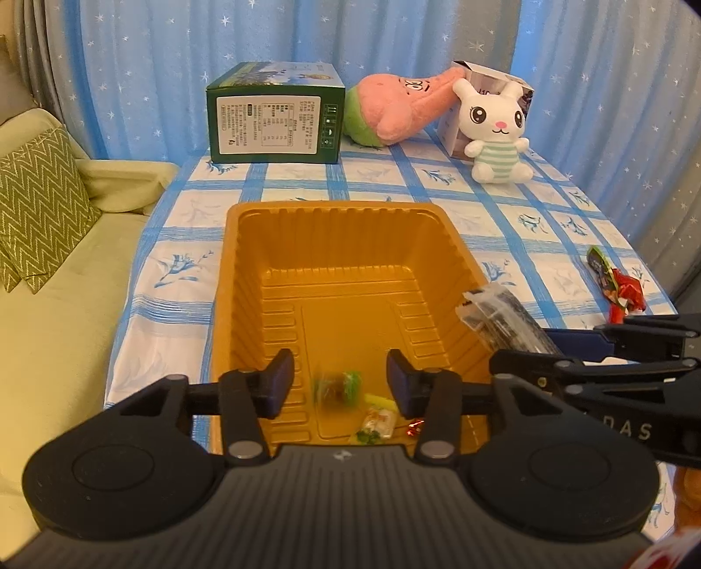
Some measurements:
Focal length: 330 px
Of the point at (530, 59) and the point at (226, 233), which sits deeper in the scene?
point at (530, 59)
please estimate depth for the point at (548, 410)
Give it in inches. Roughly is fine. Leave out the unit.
3
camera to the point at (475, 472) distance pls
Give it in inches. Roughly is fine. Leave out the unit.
2
